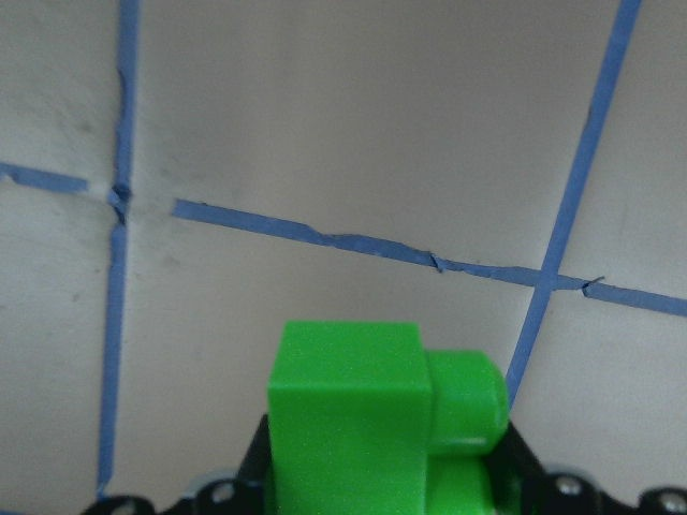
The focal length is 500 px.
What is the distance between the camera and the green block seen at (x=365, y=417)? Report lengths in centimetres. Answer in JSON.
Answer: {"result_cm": 11.7}
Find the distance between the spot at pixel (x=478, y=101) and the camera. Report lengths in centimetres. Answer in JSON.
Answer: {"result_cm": 25.3}
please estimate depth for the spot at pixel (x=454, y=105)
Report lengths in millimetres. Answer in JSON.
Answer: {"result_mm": 254}
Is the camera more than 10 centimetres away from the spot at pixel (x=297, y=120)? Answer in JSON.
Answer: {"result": true}
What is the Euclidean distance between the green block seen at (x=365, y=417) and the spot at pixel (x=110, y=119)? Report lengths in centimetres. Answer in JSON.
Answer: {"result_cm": 21.9}
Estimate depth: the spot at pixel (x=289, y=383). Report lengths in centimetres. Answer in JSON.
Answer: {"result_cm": 11.6}
